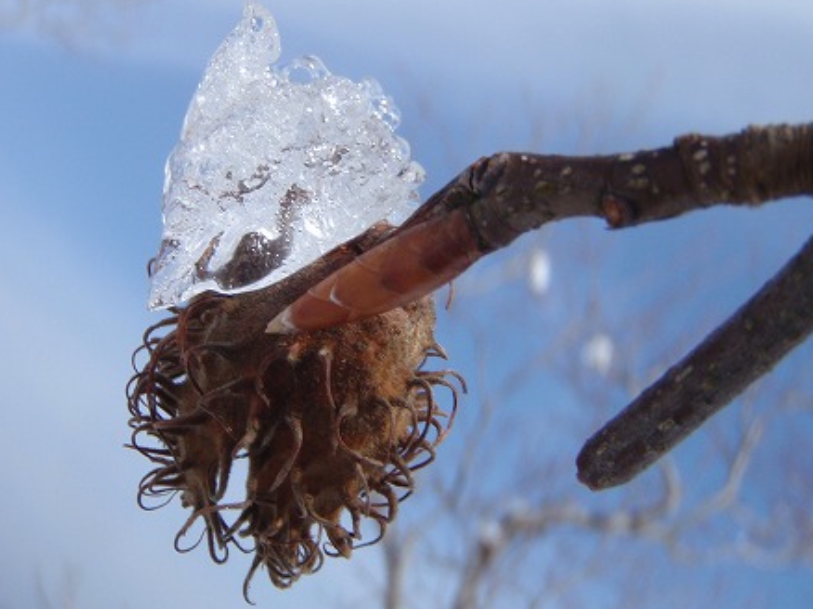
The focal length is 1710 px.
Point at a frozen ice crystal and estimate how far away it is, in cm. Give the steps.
Location: (273, 168)
Edge pixels: (151, 305), (366, 78)
Apparent size = sqrt((366 - 151)^2 + (305 - 78)^2) = 313 px
True size ≈ 2.0 cm
Distance from the camera = focal length * true size / apparent size = 1710 * 2.0 / 313 = 10.9 cm
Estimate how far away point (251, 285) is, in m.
0.105
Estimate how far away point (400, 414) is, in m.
0.110
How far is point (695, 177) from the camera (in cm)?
7.9
